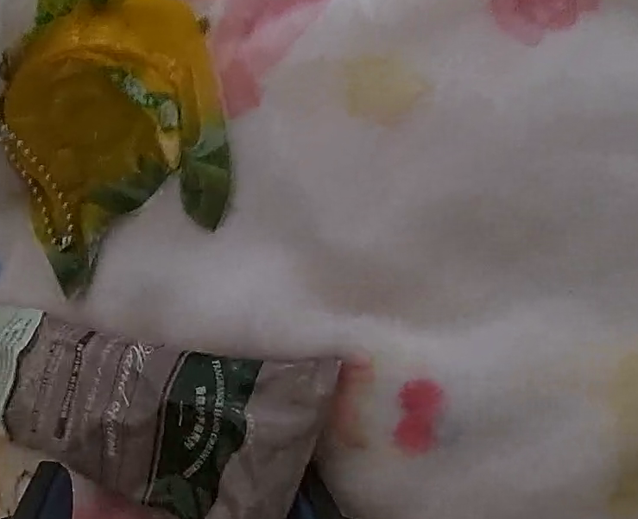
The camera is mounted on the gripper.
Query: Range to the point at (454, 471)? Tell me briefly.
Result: The camera sees the point at (454, 471) at a depth of 93 millimetres.
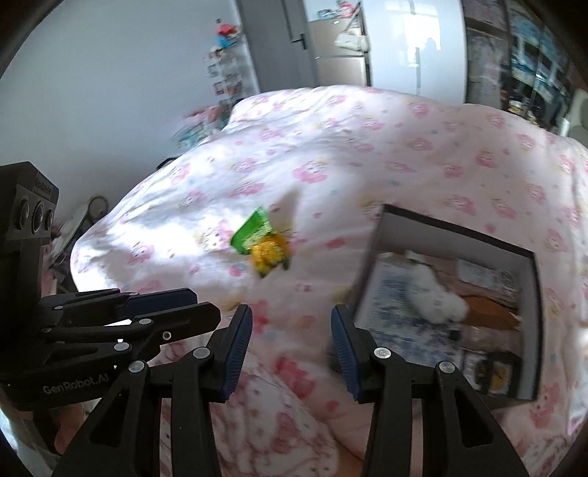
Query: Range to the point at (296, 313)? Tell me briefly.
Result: The camera sees the point at (296, 313) at a depth of 336 millimetres.
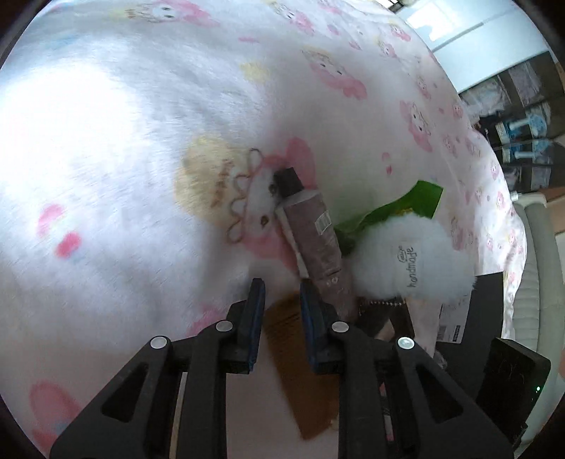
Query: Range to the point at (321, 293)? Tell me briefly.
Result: The camera sees the point at (321, 293) at a depth of 129 millimetres.
